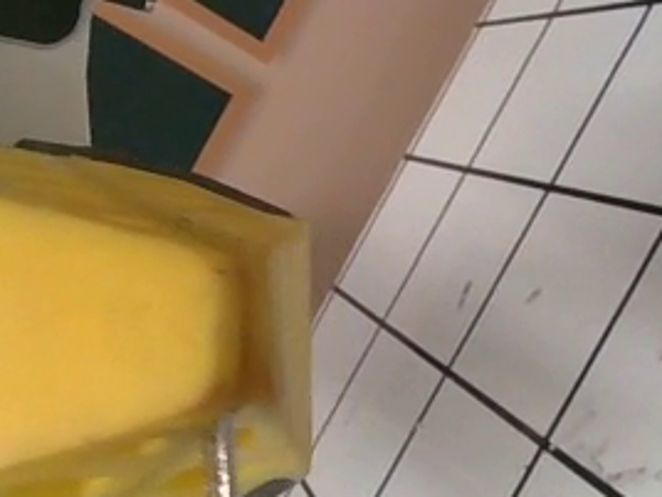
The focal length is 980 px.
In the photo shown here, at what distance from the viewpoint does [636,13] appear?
0.476m

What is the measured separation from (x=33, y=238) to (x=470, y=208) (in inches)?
17.85

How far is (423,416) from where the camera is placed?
1.535 feet

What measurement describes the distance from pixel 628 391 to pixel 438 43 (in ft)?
1.341

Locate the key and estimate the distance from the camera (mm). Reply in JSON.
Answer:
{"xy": [223, 473], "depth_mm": 93}

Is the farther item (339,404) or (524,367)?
(339,404)

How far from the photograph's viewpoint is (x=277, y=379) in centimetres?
9.4

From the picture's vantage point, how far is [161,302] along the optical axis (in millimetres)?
91

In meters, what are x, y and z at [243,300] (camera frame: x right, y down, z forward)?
(-0.008, 0.005, 0.092)

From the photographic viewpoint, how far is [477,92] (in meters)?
0.604

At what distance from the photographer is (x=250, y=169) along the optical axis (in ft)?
2.316

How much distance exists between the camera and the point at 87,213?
0.311 feet

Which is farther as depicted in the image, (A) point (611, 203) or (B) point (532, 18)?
(B) point (532, 18)

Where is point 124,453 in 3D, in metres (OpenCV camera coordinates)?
(-0.020, 0.020, 0.095)

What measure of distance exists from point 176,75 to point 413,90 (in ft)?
0.552

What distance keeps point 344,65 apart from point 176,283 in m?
0.628

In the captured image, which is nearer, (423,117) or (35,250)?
(35,250)

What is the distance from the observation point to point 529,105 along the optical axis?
530 millimetres
